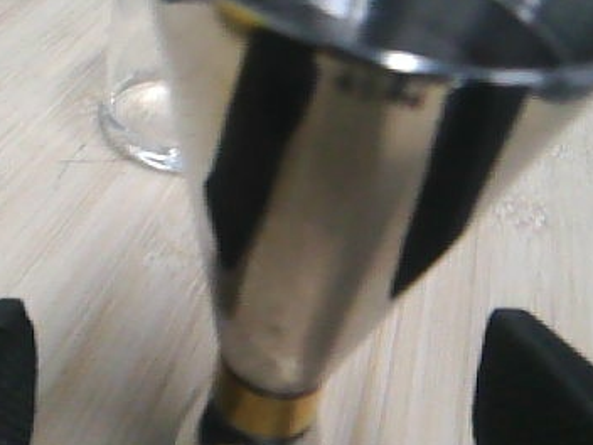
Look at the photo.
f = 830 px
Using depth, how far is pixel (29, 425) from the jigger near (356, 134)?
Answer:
Roughly 0.065 m.
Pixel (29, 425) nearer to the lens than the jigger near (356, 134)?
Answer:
No.
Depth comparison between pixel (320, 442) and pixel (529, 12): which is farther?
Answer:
Pixel (320, 442).
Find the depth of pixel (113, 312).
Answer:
Roughly 0.187 m.
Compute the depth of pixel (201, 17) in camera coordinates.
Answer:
Roughly 0.068 m.
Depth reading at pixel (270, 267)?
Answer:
Roughly 0.087 m.
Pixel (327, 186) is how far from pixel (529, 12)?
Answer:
Roughly 0.043 m.
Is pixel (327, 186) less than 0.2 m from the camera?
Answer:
Yes.
